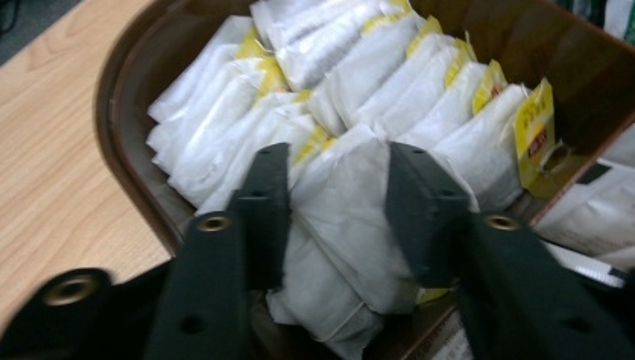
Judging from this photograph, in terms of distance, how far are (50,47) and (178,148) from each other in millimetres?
156

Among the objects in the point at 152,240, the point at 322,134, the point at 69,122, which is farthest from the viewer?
the point at 69,122

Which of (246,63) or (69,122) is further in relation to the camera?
(69,122)

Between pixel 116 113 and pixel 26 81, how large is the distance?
147 mm

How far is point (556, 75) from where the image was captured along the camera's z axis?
4.29 inches

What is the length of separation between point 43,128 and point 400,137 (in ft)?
0.633

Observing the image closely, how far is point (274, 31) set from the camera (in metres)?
0.132

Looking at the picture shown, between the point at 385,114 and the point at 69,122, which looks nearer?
the point at 385,114

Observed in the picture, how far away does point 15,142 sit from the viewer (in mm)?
180

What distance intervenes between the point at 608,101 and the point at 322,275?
104 mm

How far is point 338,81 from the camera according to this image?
117 millimetres

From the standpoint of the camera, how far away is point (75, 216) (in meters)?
0.160

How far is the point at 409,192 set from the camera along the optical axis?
8.1 centimetres

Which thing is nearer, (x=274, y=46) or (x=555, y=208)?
(x=555, y=208)

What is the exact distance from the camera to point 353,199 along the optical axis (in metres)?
0.102

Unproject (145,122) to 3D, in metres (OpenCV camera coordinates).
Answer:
(-0.060, -0.020, 0.114)

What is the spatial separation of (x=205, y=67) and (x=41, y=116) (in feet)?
0.418

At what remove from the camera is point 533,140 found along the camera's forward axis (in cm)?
11.3

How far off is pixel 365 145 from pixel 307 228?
33 millimetres

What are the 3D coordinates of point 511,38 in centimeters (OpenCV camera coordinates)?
(6.7, -4.9, 11.3)

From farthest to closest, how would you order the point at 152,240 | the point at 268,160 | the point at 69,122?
the point at 69,122 > the point at 152,240 > the point at 268,160

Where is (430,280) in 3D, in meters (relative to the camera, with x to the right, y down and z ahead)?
(0.027, 0.024, 0.078)

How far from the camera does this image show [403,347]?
0.086 metres
